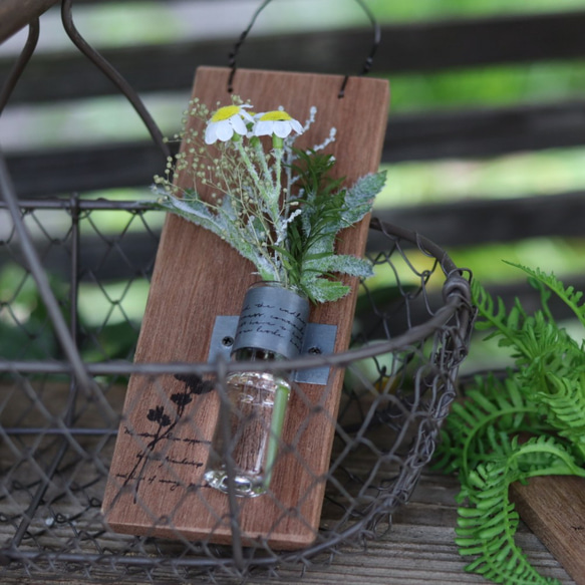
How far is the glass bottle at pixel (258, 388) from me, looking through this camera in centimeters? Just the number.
44.3

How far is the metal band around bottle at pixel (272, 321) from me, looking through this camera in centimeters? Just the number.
44.0

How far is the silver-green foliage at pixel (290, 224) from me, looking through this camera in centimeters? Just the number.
47.2

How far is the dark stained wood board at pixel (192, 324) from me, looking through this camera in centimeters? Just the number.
48.1

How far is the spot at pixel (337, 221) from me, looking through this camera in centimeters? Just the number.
47.3

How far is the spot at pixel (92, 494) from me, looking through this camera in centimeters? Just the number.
49.5

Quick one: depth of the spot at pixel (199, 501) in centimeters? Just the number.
44.2

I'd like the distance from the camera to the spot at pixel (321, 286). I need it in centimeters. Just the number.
46.1

